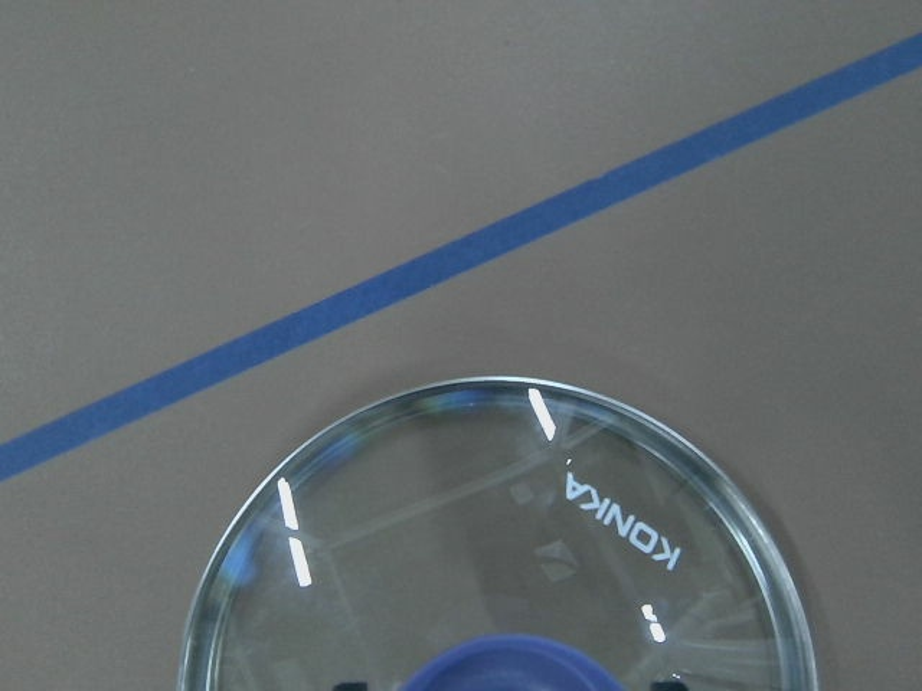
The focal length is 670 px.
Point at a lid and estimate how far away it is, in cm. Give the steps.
Pixel: (520, 533)
Edge pixels: (225, 534), (767, 534)
Size in pixels = 767 - 225 = 542 px
Physical size: about 15.9 cm
Distance from the camera = focal length * physical size / size in pixels = 670 * 15.9 / 542 = 19.7 cm
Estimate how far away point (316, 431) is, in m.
0.20
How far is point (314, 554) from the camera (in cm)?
19.6
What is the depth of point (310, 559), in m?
0.20
